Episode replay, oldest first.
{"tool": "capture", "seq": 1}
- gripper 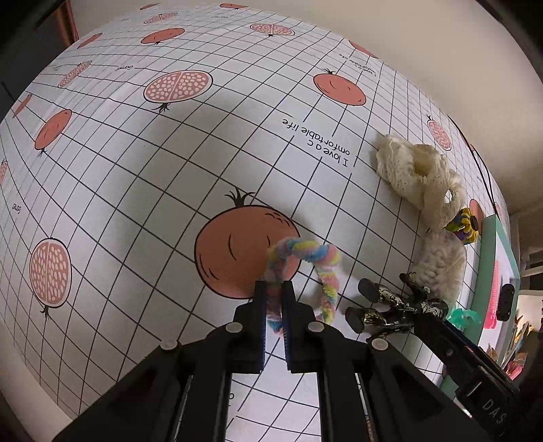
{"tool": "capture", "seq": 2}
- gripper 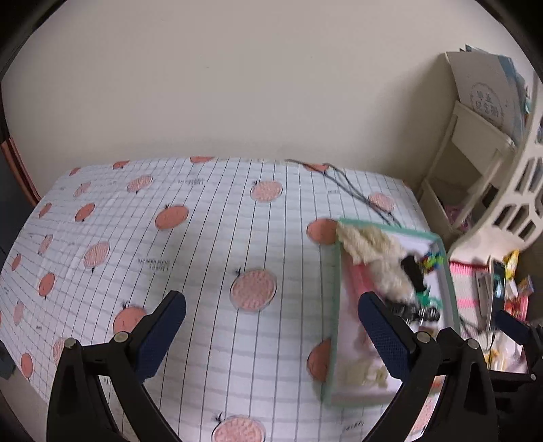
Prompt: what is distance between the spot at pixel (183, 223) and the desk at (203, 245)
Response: Approx. 67 millimetres.

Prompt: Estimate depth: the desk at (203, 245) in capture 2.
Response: Approx. 329 millimetres.

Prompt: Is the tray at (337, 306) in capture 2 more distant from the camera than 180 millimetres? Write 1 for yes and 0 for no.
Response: 1

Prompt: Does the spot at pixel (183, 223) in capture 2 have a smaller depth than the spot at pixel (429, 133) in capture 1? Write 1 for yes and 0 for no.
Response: 0

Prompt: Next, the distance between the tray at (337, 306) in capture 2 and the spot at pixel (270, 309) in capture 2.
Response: Approx. 91 millimetres.

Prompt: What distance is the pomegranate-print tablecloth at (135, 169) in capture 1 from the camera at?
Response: Approx. 130 millimetres.

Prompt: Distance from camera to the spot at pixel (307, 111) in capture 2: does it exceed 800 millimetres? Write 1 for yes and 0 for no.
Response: 0

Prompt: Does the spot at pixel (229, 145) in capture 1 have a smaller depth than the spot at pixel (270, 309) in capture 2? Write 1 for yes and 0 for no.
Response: 1

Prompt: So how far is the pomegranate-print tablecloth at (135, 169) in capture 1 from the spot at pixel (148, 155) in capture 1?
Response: Approx. 15 millimetres.

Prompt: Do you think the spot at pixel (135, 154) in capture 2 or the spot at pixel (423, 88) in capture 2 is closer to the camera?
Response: The spot at pixel (423, 88) in capture 2.

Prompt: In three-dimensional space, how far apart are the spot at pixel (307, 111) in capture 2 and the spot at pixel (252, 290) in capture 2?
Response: Approx. 390 millimetres.

